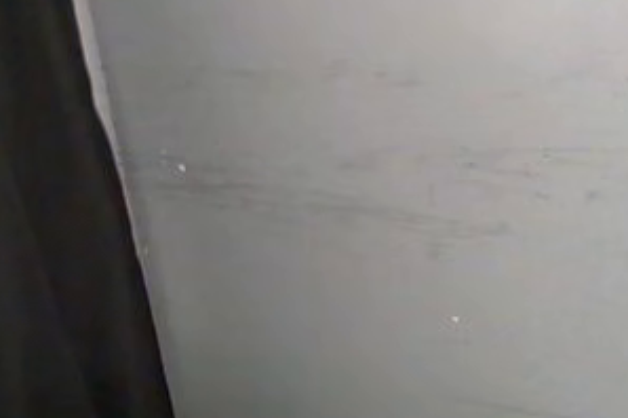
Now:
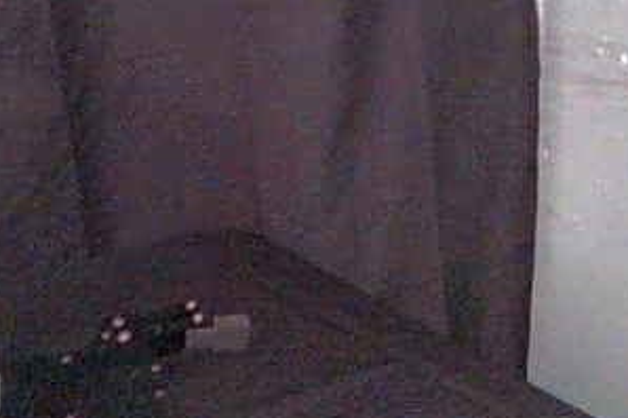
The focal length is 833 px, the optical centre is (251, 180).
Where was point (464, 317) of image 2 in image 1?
[109, 407]
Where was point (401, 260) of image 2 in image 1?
[41, 371]
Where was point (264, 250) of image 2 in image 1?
out of view
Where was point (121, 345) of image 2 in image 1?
out of view
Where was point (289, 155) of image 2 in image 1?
out of view
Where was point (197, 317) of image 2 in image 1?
out of view
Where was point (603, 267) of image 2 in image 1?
[209, 337]
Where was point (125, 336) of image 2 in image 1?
out of view
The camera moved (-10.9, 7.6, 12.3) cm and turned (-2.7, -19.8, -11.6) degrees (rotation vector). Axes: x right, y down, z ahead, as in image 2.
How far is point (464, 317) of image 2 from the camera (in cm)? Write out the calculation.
Match in image 1: (109, 407)
Lens distortion: small
With the camera's turn undone = (109, 407) rotated by (2.7, 19.8, 11.6) degrees = (359, 360)
Shift in x = 359 - 464 = -105 px
Pixels from centre = 359 - 251 = 108 px
Depth = (focal length * move right - pixels from centre * move ahead) / shift = (833 * (-10.9) - 108 * 12.3) / (-105) = (-9079.7 - 1328.4) / (-105) = -10408.1 / (-105) = 99.1 cm
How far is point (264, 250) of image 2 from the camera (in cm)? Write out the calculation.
Match in image 1: out of view, so can't triangulate
Depth ≈ 87.7 cm
